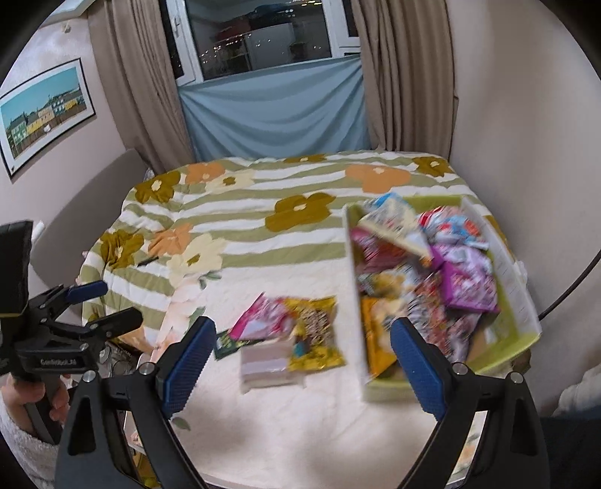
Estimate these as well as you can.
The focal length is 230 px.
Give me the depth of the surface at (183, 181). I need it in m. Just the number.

1.107

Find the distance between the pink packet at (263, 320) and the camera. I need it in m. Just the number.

0.349

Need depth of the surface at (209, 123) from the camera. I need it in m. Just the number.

1.280

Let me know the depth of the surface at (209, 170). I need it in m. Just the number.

1.160

